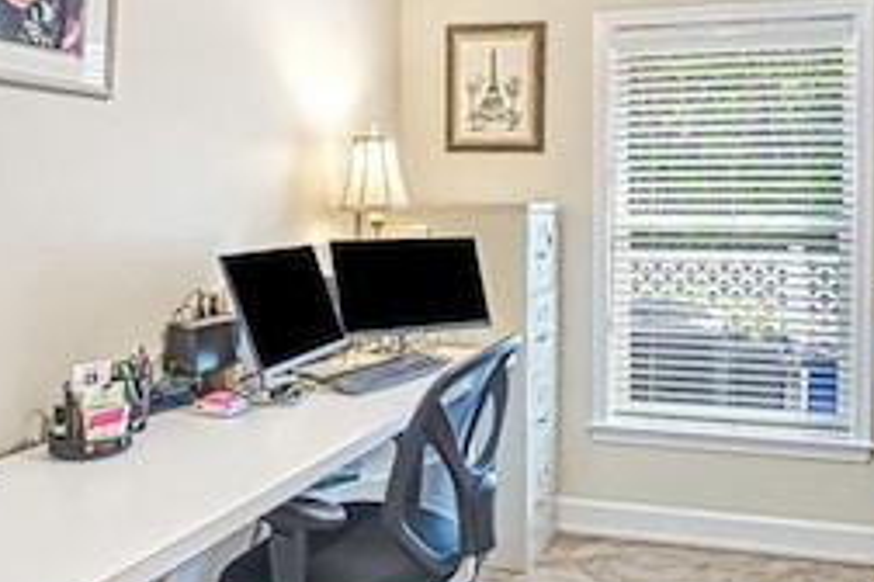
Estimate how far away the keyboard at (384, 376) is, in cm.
269.3
